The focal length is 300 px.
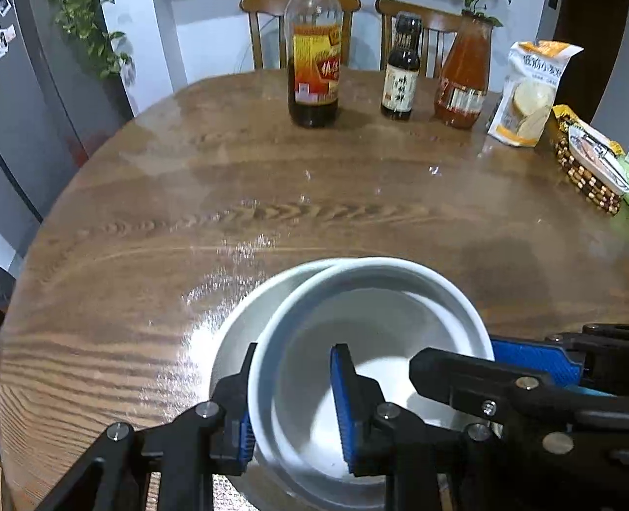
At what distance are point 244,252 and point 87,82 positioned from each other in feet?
3.868

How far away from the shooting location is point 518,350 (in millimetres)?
91

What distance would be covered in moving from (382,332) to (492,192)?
0.281 meters

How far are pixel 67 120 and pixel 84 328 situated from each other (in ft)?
3.337

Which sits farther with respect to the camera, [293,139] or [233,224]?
[293,139]

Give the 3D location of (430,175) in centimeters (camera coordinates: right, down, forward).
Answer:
(13.0, -9.1, 31.3)

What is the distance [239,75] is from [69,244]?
440 mm

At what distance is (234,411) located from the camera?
0.075 m

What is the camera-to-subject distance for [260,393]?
0.078 meters

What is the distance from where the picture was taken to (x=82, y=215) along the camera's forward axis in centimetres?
27.6

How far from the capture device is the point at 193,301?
21.5 centimetres

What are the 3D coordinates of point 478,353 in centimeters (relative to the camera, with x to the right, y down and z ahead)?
(5.8, 3.3, 9.0)

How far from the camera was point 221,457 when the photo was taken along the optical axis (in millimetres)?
60

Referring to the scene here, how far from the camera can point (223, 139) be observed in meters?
0.352

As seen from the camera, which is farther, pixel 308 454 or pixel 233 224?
pixel 233 224

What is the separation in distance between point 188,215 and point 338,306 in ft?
0.702

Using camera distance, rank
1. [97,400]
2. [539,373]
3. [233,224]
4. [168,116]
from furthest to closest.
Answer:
[168,116]
[233,224]
[97,400]
[539,373]

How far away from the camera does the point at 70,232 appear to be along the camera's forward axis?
0.261 m

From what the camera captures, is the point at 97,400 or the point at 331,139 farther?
the point at 331,139

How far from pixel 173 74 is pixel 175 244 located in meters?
1.229

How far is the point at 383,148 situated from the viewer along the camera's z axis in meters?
0.341

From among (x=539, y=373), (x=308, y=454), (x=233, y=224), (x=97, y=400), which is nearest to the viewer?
(x=539, y=373)

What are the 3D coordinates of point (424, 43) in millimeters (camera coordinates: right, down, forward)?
(454, -872, 951)
